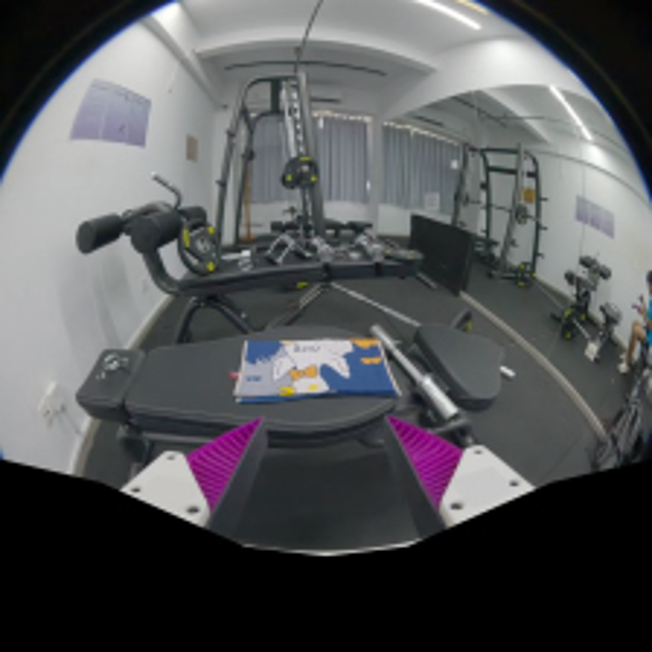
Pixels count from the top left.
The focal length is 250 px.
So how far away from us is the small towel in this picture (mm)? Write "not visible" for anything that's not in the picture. Roughly 608mm
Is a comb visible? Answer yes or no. No
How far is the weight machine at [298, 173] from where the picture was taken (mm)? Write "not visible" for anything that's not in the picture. Roughly 1995mm
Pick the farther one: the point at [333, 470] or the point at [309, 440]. The point at [333, 470]
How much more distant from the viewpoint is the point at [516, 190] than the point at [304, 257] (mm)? Roughly 1445mm
